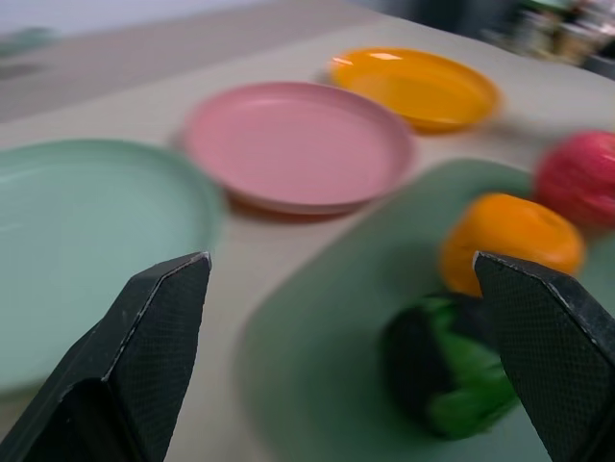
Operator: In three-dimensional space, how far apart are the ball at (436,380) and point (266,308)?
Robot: Around 10.0 cm.
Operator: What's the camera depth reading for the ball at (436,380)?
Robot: Around 14.2 cm.
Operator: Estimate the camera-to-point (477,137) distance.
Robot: Around 39.7 cm.
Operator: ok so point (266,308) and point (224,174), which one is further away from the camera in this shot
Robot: Point (224,174).
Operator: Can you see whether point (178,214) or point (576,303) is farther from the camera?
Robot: Point (178,214).
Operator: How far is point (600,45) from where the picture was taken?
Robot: Around 81.1 cm.
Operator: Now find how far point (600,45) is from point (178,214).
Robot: Around 99.5 cm.
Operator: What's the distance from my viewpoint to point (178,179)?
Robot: Around 26.2 cm.
